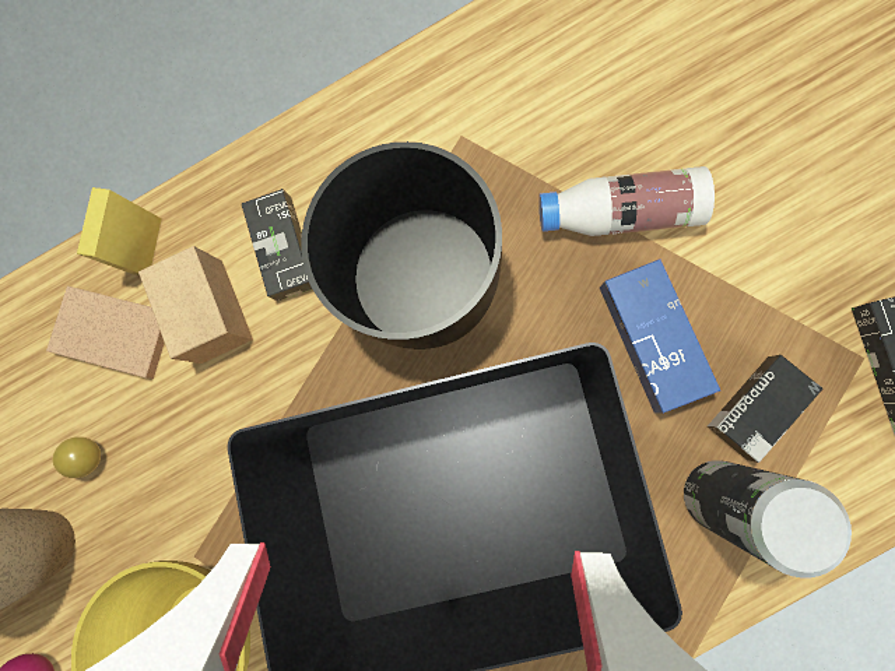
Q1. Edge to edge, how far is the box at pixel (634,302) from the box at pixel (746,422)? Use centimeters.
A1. 1.6 cm

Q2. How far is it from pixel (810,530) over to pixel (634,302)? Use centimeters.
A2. 19.2 cm

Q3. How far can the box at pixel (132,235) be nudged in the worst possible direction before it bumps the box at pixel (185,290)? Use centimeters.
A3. 2.3 cm

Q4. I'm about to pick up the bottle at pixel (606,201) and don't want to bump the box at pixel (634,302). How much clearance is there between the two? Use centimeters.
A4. 2.5 cm

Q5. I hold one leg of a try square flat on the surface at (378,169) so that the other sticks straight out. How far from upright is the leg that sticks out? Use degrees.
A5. 90 deg

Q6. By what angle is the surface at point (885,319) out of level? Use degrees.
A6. 1 deg

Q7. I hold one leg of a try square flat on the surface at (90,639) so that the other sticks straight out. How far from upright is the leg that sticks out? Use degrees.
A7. 77 deg

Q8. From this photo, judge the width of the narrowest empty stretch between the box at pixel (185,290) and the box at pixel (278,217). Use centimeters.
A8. 3.2 cm

